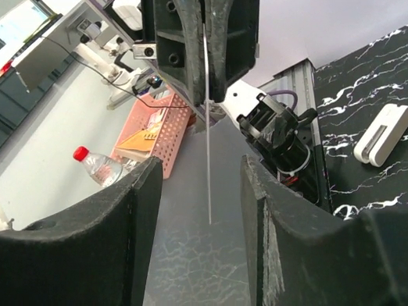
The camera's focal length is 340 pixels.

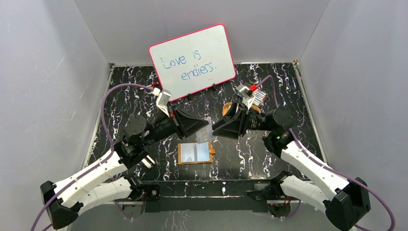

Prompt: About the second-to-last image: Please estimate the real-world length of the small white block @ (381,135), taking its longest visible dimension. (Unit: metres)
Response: 0.106

